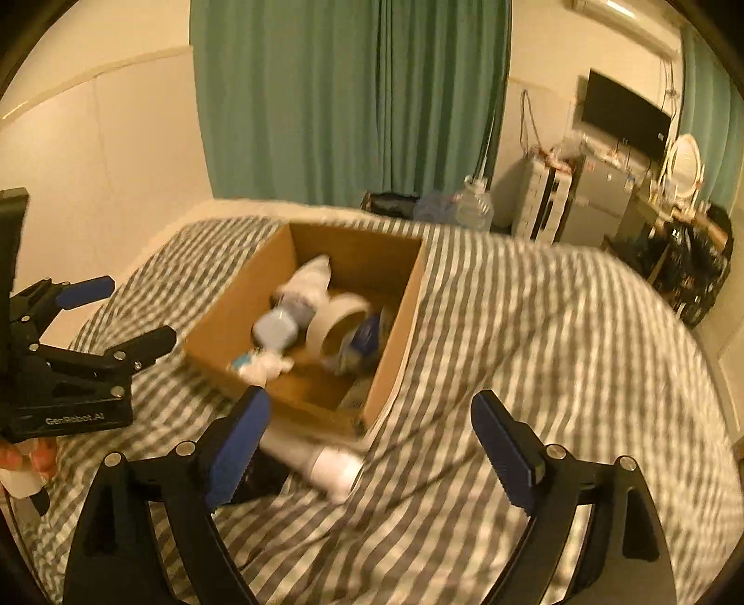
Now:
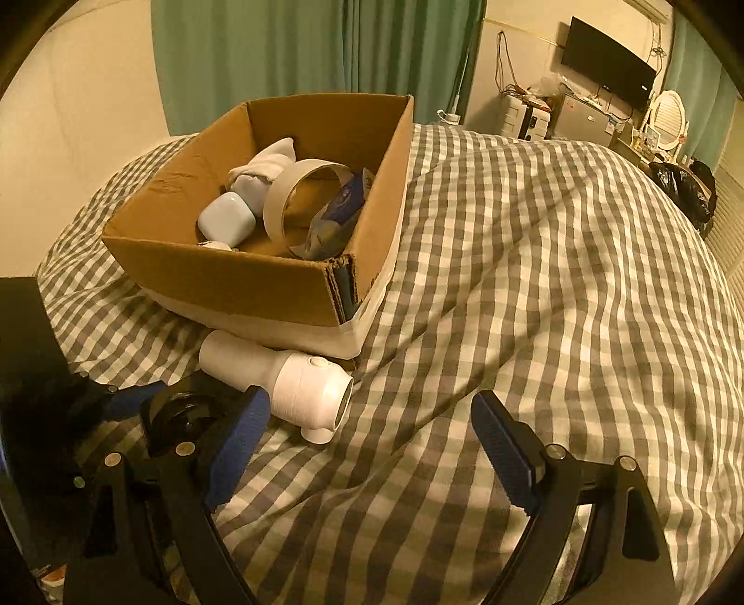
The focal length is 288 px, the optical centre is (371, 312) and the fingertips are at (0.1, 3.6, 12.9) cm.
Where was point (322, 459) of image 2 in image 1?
[339, 512]
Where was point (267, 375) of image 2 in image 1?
[307, 459]
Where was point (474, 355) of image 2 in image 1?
[446, 457]
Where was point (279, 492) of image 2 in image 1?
[311, 530]
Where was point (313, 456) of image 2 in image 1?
[333, 510]
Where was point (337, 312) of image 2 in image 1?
[355, 433]
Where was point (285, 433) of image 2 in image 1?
[316, 492]
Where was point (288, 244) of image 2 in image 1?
[324, 353]
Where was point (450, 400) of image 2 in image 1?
[425, 484]
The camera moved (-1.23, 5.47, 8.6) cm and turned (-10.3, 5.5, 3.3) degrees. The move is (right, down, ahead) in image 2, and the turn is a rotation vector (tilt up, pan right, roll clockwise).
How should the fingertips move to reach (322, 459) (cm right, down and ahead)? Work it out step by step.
In image 1: (339, 512)
Lens distortion: too large to triangulate
Depth ≈ 15.5 cm
Right of the camera ≈ -2.9 cm
Down from the camera ≈ 8.8 cm
Offset = (right, down, depth) − fingertips = (-2.9, 8.8, 15.5) − (0.1, 3.6, 12.9) = (-3.0, 5.2, 2.6) cm
Would the fingertips close on that exact spot? no
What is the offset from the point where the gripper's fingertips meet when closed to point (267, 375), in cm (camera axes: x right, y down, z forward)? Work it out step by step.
In image 1: (307, 459)
Lens distortion: too large to triangulate
Depth ≈ 14.9 cm
Right of the camera ≈ -5.7 cm
Down from the camera ≈ 3.5 cm
Offset = (right, down, depth) − fingertips = (-5.7, 3.5, 14.9) − (0.1, 3.6, 12.9) = (-5.8, -0.1, 2.0) cm
Would the fingertips close on that exact spot? no
